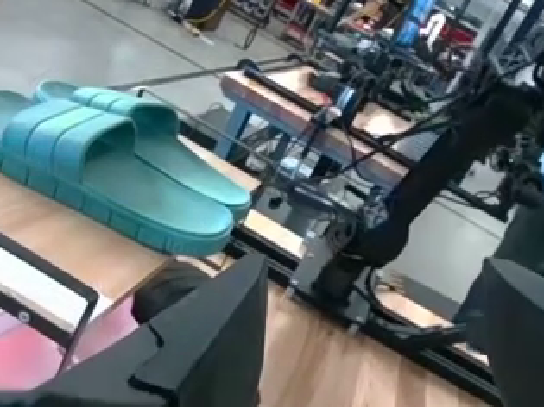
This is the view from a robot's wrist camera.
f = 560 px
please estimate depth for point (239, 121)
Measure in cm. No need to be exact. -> about 195 centimetres
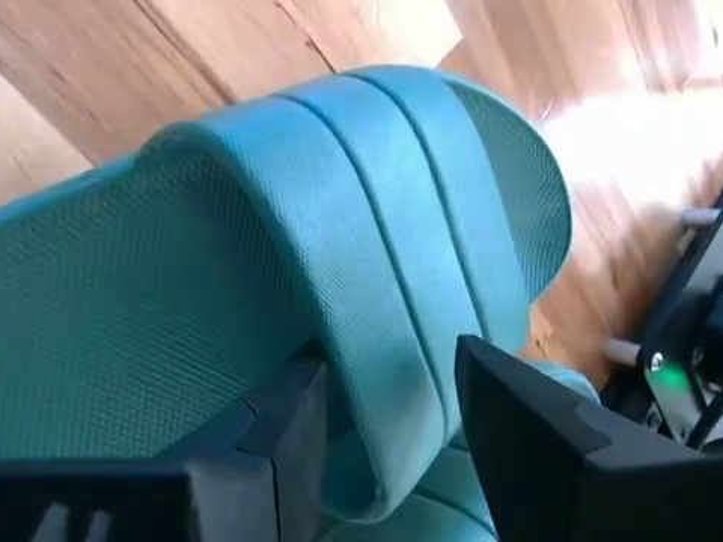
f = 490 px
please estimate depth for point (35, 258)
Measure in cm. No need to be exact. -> about 10 centimetres
